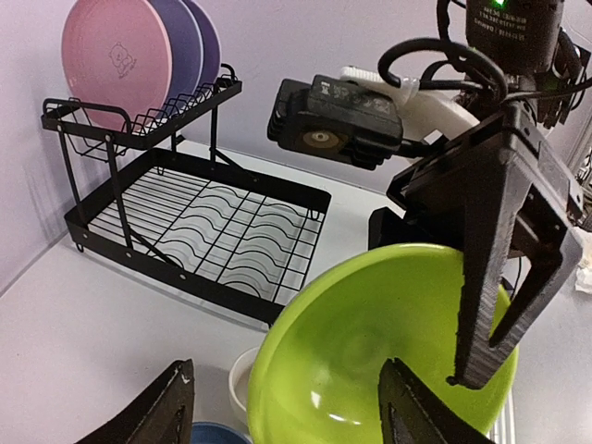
estimated depth of the surface at column 202, row 99: 40.2 cm
range the surface at column 78, row 96 to the surface at column 395, row 184: 43.1 cm
true distance the surface at column 154, row 93 to the surface at column 72, row 148: 30.3 cm
3D distance between the surface at column 202, row 99 and the surface at column 98, row 214: 30.8 cm
